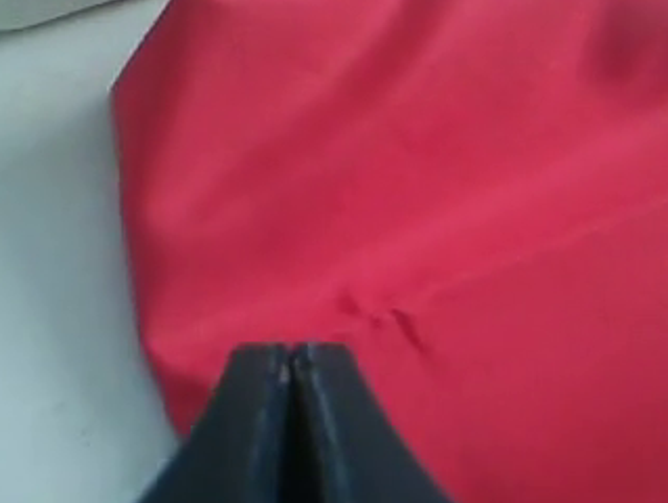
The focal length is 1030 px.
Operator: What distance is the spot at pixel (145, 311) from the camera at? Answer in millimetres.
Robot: 389 mm
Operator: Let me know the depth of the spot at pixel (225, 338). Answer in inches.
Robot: 15.4 in
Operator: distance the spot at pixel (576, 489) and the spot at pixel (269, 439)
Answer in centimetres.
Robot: 31.5 cm
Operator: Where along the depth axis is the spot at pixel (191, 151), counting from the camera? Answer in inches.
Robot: 16.0 in
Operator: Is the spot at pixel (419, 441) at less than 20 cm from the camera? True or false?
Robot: false
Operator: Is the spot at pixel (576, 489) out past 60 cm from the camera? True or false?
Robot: false
